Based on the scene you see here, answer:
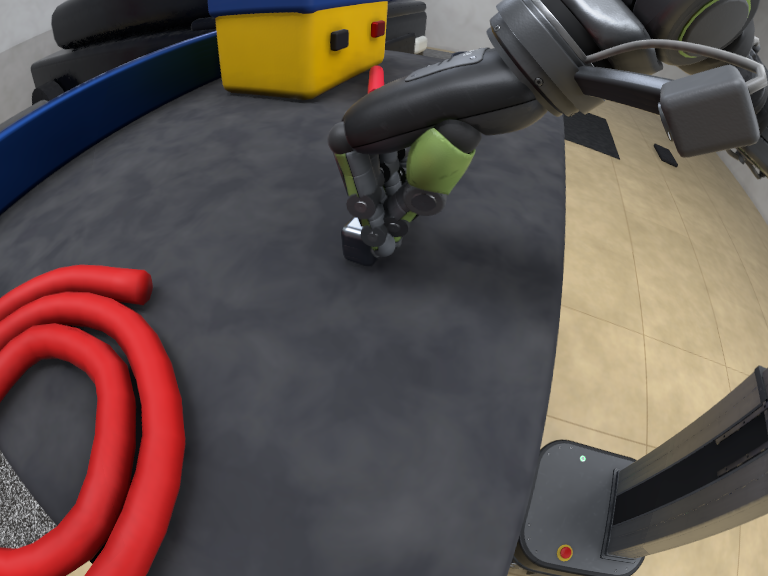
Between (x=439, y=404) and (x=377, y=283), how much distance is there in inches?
3.75

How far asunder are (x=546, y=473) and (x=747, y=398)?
583mm

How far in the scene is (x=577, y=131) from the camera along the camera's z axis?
329.8cm

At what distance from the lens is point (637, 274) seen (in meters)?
1.876

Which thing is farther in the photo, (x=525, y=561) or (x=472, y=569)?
(x=525, y=561)

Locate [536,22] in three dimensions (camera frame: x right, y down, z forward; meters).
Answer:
(0.059, -0.102, 0.115)

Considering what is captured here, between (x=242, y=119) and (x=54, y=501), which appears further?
(x=242, y=119)

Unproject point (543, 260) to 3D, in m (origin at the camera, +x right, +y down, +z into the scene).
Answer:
(0.127, -0.022, 0.287)

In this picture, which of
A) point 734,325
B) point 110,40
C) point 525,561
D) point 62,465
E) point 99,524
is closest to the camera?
point 99,524

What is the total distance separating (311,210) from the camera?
312 millimetres

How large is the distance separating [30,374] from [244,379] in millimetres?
169

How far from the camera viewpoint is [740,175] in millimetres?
3301

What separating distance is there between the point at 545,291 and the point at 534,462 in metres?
0.129

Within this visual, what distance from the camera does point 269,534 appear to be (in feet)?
0.479

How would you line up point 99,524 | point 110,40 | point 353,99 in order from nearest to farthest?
1. point 99,524
2. point 353,99
3. point 110,40

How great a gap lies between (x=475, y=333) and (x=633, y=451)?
144.0 centimetres

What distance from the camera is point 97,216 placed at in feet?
0.986

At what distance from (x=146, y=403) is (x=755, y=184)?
555.3cm

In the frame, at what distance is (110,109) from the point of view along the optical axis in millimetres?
411

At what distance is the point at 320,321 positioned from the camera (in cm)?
23.4

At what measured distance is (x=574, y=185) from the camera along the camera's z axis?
8.200 ft

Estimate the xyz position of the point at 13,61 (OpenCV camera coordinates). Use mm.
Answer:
(-5078, -3105, 2778)

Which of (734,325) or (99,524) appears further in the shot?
(734,325)
